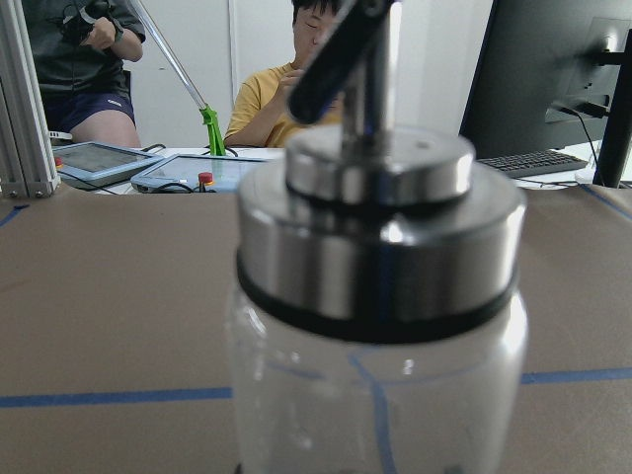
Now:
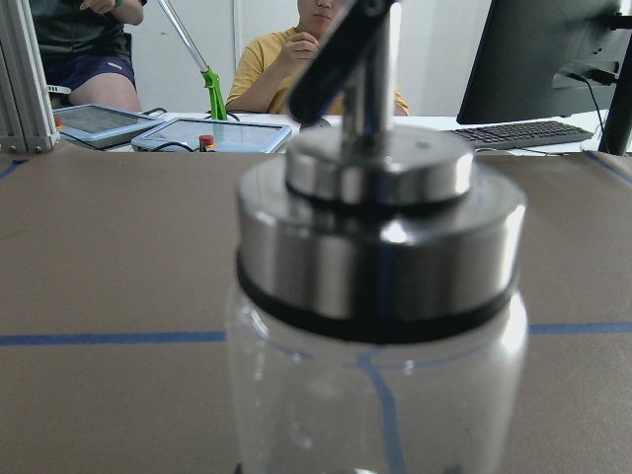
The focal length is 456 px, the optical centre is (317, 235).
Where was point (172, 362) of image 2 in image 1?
[174, 423]
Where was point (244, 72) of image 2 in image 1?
[242, 107]
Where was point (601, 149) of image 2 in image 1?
[596, 181]
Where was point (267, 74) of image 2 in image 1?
[264, 109]
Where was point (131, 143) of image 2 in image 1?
[131, 181]
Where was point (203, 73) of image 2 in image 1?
[202, 111]
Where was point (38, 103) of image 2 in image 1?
[38, 146]
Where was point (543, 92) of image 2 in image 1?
[536, 125]
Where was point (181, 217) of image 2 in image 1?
[181, 263]
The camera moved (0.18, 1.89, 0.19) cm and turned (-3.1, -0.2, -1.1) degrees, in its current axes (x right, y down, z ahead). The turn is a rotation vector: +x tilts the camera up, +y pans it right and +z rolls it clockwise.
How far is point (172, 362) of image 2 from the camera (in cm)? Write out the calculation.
Same point in image 1: (174, 423)
Lens distortion: small
Corrected for the turn = (174, 423) rotated by (3.1, 0.2, 1.1) degrees = (175, 392)
Parallax in y = 392 - 362 = 30 px
Pixels from centre = 392 - 235 = 157 px
Depth = (focal length * move down - pixels from centre * move ahead) / parallax = (456 * 1.89 - 157 * 0.19) / 30 = (861.84 - 29.83) / 30 = 832.01 / 30 = 27.7 cm
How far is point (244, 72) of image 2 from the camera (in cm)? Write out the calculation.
Same point in image 1: (242, 107)
Lens distortion: small
Corrected for the turn = (242, 107) rotated by (3.1, 0.2, 1.1) degrees = (245, 79)
Parallax in y = 79 - 72 = 7 px, too small to triangulate
Depth by eye ~ 142.3 cm
